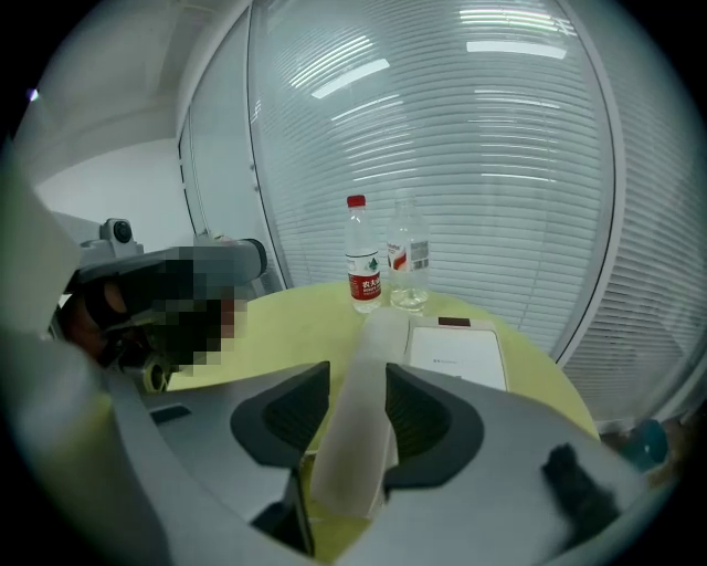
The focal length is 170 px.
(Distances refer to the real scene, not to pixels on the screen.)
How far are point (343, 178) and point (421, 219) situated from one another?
32.6 centimetres

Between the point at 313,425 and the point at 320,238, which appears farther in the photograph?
the point at 320,238

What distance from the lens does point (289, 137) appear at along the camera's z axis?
0.458m

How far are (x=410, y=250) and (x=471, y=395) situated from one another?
204mm

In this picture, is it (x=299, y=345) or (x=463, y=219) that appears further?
(x=463, y=219)

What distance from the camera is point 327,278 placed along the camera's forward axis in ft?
2.203

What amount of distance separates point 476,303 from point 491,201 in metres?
0.265

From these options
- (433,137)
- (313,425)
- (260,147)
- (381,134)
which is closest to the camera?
(313,425)

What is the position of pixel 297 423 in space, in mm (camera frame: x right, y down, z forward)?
(-30, 74, 68)

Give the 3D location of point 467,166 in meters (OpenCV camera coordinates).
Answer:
(0.244, -0.249, 0.278)

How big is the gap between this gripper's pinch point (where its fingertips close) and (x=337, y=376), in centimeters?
14.6

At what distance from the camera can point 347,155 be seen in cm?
40.4

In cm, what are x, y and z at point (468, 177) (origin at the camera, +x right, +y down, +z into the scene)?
(24.8, -22.7, 28.8)

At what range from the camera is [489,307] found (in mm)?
384

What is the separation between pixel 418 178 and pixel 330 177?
0.263 metres

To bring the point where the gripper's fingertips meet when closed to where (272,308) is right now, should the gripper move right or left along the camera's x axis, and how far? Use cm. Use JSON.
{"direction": "left", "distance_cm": 21.6}

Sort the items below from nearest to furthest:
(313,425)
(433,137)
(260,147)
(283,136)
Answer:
1. (313,425)
2. (433,137)
3. (283,136)
4. (260,147)

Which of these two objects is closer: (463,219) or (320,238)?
(463,219)

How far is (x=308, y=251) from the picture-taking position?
25.98 inches

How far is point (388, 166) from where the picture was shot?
1.207 ft

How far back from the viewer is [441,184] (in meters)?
0.327

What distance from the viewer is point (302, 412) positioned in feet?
0.239

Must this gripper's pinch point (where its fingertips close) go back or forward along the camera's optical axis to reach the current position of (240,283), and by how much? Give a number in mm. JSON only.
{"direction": "back", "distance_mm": 24}

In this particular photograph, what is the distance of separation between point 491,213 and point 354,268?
12.98 inches

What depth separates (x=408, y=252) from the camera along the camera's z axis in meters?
0.237

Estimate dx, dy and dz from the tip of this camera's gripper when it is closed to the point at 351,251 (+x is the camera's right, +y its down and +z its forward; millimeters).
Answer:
(1, -108, 196)

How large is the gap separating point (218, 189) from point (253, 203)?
506 millimetres
